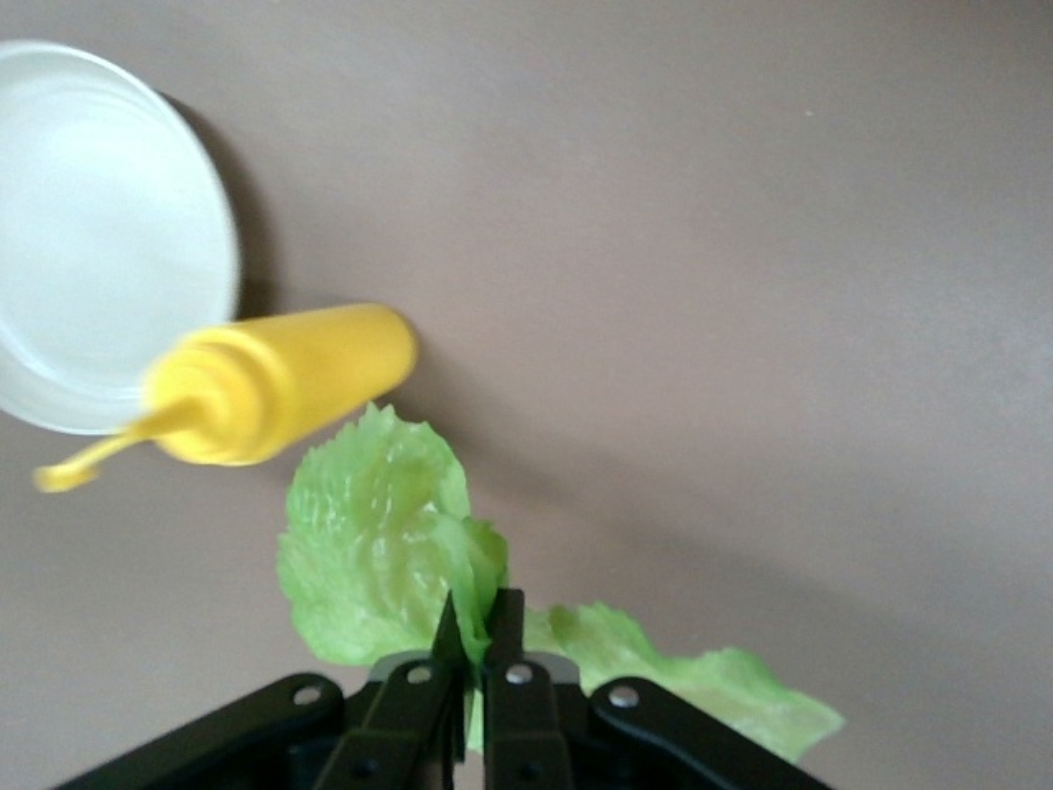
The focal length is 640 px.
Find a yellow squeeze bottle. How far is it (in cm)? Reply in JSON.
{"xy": [254, 385], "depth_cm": 20.2}
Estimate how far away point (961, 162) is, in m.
0.274
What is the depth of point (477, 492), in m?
0.333
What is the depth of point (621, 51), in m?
0.284
